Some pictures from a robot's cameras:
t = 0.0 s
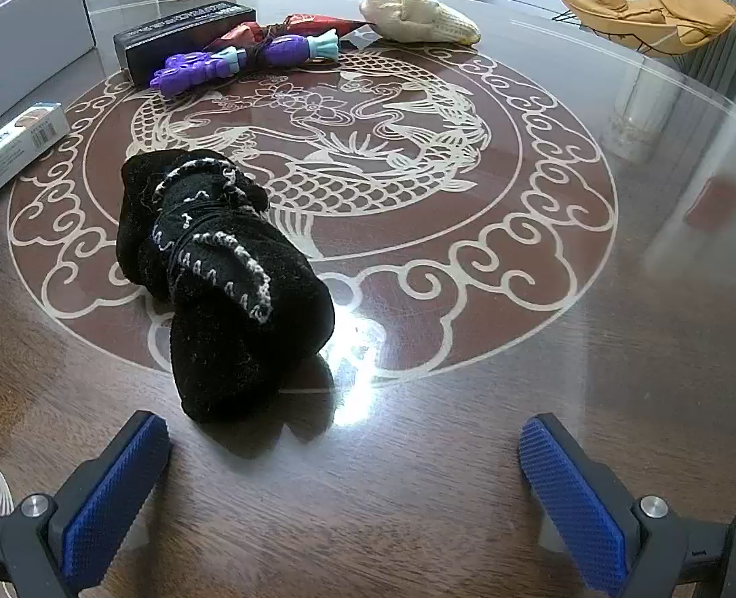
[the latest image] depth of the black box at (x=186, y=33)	23.4 centimetres
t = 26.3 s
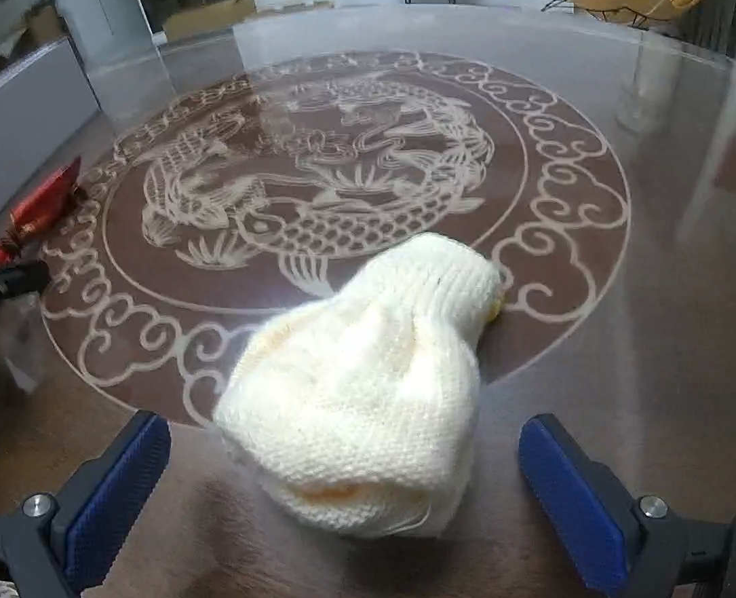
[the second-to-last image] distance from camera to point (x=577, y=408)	12.2 centimetres
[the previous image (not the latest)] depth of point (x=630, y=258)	16.4 centimetres
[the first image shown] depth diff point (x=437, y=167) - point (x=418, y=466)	7.8 centimetres
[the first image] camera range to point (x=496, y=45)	31.1 centimetres
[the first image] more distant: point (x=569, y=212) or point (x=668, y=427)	point (x=569, y=212)
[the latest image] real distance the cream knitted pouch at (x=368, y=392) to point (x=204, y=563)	7.7 centimetres
